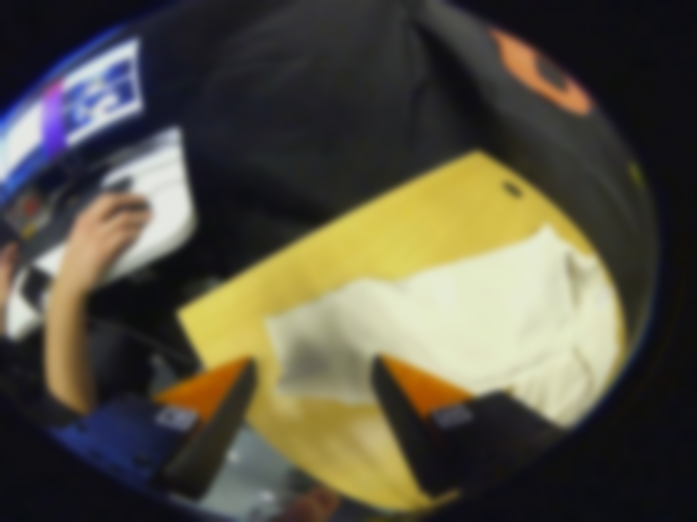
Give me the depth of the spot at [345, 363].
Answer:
164 mm.
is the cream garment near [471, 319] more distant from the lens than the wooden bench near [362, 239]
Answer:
No.
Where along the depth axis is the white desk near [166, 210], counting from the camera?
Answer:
216 mm.
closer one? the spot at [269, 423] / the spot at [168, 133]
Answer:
The spot at [269, 423].
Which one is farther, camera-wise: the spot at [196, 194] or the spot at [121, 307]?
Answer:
The spot at [196, 194].
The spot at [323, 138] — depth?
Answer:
569 mm.
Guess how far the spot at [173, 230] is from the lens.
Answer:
200 mm.
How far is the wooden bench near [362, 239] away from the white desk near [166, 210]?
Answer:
243 mm.
